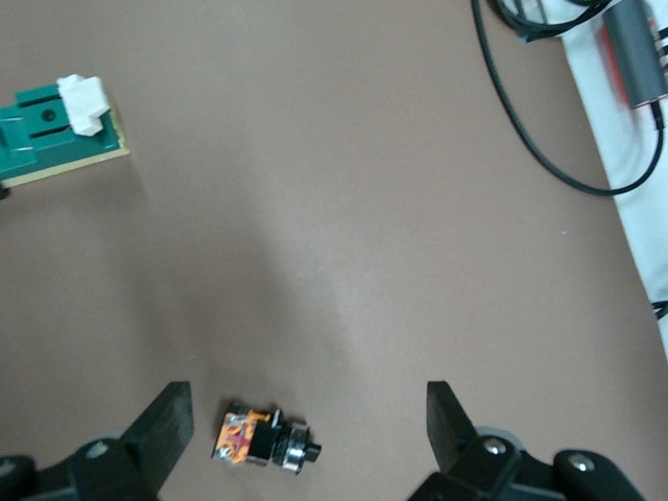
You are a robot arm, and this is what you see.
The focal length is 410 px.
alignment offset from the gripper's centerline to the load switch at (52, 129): Left by 17.9 cm, then up by 12.9 cm
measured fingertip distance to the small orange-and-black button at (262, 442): 15.8 cm
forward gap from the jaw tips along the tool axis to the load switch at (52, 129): 12.3 cm
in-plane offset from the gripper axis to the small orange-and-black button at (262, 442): Left by 4.2 cm, then down by 9.3 cm
